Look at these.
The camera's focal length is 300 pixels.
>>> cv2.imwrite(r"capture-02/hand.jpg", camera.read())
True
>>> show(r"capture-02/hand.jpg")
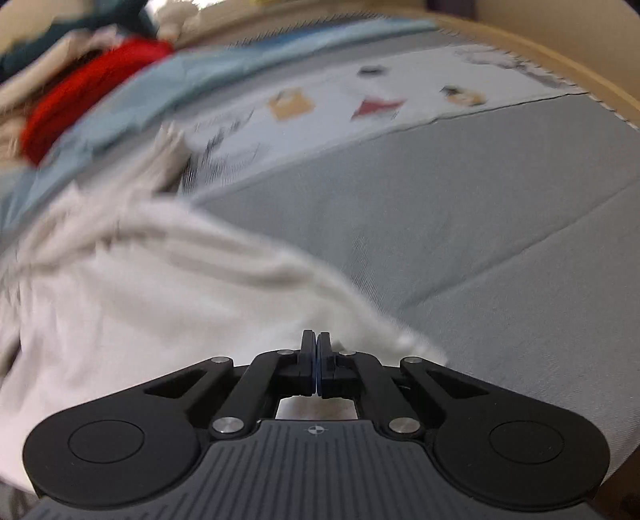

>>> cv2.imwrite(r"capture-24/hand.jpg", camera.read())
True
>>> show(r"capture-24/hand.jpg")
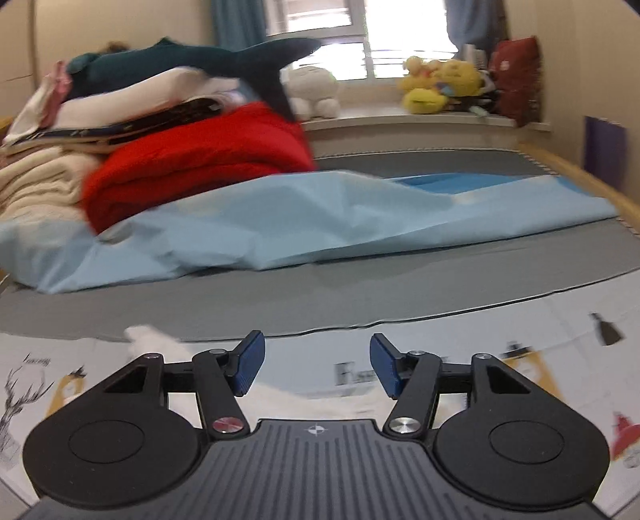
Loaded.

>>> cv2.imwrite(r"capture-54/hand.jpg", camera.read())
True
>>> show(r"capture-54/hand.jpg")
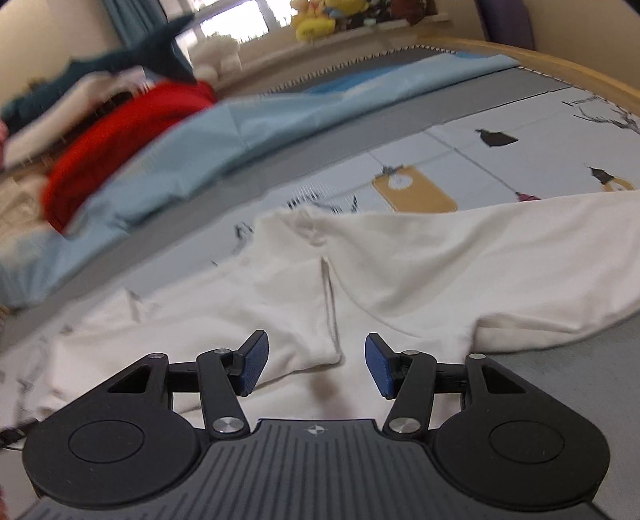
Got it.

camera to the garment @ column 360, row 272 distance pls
24.7 centimetres
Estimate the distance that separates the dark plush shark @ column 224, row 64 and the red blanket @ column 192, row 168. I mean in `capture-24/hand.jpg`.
33.3 centimetres
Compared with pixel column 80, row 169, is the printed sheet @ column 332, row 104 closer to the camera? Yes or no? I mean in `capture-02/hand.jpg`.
yes
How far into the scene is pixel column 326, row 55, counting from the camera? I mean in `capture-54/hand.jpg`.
93.9 centimetres
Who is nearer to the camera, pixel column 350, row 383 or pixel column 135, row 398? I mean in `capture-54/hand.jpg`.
pixel column 135, row 398
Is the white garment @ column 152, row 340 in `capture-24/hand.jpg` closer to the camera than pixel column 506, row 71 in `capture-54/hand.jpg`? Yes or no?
yes
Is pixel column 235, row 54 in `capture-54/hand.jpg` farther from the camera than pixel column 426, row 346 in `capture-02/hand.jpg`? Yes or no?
yes
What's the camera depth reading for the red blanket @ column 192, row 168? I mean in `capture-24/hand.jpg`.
52.6 centimetres
